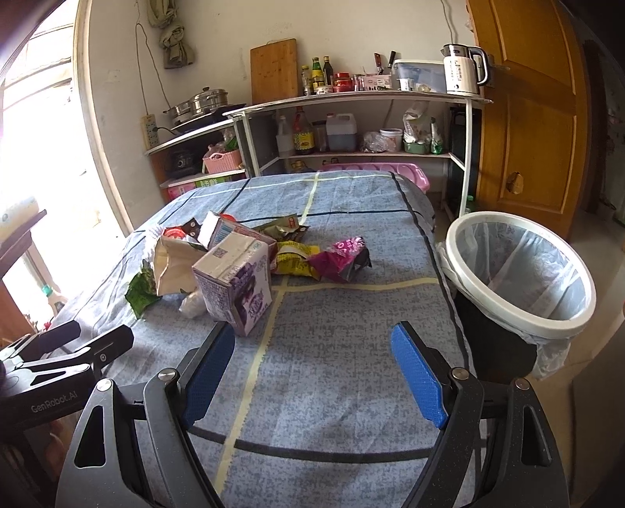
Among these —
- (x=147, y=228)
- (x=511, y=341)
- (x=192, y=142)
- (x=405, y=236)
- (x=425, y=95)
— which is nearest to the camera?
(x=511, y=341)

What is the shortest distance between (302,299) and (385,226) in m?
0.150

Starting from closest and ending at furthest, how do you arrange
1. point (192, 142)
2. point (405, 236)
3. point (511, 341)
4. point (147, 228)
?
point (511, 341) < point (405, 236) < point (147, 228) < point (192, 142)

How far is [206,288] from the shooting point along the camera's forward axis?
164 millimetres

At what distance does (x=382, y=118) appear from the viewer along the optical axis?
117.6 centimetres

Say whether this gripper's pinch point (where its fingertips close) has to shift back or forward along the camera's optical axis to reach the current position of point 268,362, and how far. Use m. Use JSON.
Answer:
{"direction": "forward", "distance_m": 0.043}

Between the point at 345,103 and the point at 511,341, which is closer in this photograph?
the point at 511,341

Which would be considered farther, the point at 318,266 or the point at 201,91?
the point at 201,91

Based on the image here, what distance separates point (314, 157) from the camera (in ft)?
4.393

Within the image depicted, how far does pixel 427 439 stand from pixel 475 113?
4.422 feet

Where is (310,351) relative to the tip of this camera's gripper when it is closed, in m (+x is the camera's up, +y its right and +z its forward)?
(-0.031, -0.001, 0.047)

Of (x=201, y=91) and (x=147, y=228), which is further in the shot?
(x=201, y=91)

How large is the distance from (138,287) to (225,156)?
101.4 cm

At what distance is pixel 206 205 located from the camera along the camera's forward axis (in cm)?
48.2

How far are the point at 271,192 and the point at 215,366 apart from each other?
1.384 ft

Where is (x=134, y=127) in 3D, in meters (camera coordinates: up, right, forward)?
(0.815, -1.064, 0.979)

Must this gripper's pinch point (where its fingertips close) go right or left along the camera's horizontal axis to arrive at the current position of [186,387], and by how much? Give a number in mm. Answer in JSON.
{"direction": "left", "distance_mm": 43}

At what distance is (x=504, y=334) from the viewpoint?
0.592 feet

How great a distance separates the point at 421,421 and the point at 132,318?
311mm

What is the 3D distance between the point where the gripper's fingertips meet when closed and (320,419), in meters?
0.064

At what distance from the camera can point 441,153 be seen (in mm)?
1065

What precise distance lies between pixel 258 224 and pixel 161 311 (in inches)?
7.59

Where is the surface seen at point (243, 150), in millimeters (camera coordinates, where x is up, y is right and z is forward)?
(543, -323, 1042)

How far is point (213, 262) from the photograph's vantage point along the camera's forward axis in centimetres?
16.7

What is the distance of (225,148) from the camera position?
1074 millimetres

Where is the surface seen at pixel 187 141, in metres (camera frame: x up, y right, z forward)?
(0.750, -0.759, 1.204)

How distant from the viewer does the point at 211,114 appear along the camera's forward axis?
3.142ft
